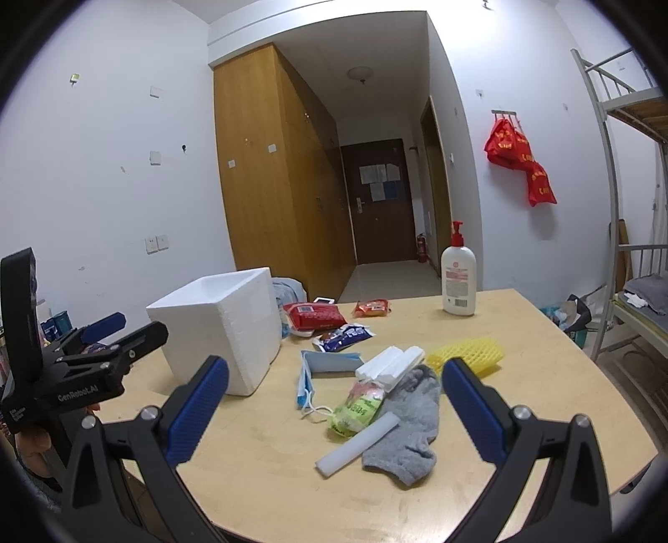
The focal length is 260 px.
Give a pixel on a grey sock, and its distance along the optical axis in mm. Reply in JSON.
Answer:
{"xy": [413, 425], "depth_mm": 256}

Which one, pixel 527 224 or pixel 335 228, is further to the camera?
pixel 335 228

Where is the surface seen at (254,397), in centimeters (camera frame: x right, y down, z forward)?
(-12.3, 17.4, 35.1)

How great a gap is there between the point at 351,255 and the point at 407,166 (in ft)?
5.702

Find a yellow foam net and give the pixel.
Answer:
(469, 353)

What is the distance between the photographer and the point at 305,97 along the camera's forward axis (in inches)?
84.40

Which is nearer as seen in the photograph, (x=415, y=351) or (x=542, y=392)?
(x=542, y=392)

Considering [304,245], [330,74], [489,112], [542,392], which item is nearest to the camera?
[542,392]

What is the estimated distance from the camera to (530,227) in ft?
4.351

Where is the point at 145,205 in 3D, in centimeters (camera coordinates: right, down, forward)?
(-105.6, -44.0, 109.4)

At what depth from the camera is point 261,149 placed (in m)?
1.652

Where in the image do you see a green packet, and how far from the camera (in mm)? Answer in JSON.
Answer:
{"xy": [358, 407], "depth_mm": 276}

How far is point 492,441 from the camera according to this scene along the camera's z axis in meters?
0.060

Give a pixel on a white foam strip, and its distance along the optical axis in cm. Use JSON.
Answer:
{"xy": [358, 442], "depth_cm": 23.7}

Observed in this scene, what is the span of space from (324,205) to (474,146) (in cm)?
166.1

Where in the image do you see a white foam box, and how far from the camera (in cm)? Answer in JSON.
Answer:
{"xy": [221, 326], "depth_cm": 32.4}

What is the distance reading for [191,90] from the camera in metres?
1.282

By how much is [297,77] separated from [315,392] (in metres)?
2.738

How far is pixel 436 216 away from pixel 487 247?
4.973 ft

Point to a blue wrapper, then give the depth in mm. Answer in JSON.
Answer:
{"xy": [344, 336], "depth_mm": 473}

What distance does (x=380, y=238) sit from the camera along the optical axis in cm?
415.2

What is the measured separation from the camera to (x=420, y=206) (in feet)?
12.672

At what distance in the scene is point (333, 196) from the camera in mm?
3034
